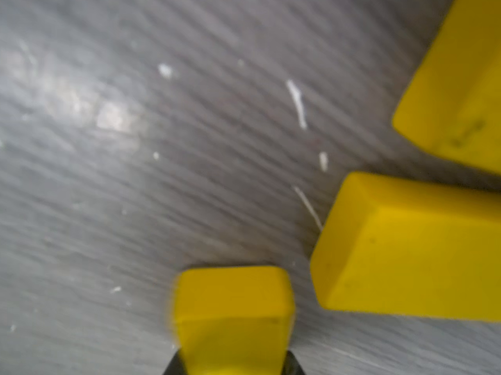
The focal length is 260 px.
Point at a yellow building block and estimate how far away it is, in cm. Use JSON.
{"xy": [422, 248], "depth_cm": 5.1}
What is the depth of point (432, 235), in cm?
5.0
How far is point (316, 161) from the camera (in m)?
0.055
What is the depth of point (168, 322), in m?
0.087
